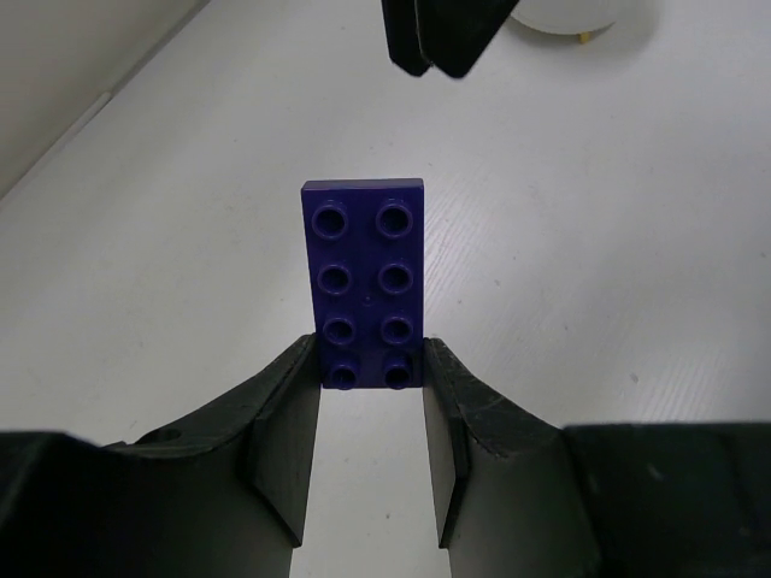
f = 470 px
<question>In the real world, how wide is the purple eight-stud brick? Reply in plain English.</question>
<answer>About 3.0 cm.</answer>
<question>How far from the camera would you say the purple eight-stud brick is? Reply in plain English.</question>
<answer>It's about 12.7 cm away.</answer>
